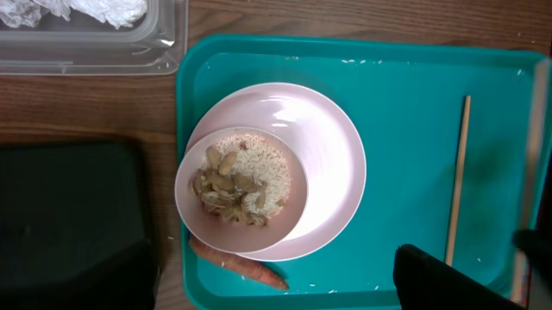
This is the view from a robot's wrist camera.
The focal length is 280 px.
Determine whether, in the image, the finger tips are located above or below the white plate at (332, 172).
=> Below.
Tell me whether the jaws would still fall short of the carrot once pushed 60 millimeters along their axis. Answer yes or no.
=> Yes.
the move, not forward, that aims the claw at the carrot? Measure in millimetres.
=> 28 millimeters to the left / 170 millimeters down.
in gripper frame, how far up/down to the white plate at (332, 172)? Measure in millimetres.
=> 79 millimeters down.
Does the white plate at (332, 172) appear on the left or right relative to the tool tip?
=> Right.
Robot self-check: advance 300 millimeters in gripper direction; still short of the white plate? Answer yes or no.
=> No.
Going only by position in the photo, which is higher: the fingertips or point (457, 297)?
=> The fingertips.
